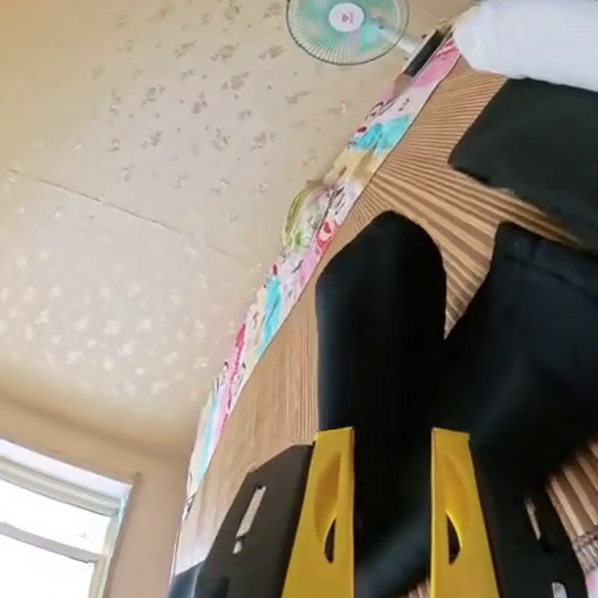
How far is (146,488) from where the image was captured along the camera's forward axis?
1971 millimetres

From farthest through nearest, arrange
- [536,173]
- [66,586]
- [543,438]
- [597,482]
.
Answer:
[66,586] → [536,173] → [543,438] → [597,482]

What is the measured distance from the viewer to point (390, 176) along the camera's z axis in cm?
71.6

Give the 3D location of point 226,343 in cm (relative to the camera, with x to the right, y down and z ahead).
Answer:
(-38.3, 21.9, 198.9)

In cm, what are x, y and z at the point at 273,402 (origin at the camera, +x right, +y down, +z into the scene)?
(-5.5, 20.1, 72.6)

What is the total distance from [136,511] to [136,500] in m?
0.071

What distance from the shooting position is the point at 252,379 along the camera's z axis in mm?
1057

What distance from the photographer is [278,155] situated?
5.371 feet

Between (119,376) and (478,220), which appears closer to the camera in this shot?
(478,220)

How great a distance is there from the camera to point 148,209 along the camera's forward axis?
1.721 meters

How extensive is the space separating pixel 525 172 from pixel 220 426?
1.292 meters

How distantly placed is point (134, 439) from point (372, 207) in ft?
7.231

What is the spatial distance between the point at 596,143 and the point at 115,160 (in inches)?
72.86

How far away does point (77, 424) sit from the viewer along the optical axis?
217.9cm

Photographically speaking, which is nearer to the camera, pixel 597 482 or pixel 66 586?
pixel 597 482

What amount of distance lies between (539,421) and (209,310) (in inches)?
73.38

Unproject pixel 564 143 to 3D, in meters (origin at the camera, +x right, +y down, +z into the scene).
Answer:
(0.143, -0.106, 0.182)

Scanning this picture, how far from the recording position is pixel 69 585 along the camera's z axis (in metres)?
1.459

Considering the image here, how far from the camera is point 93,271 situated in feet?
5.977

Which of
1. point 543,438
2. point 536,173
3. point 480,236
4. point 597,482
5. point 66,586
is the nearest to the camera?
point 597,482

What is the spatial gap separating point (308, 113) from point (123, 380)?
1.665 metres

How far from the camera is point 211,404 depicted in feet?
6.315

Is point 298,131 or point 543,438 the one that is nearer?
point 543,438
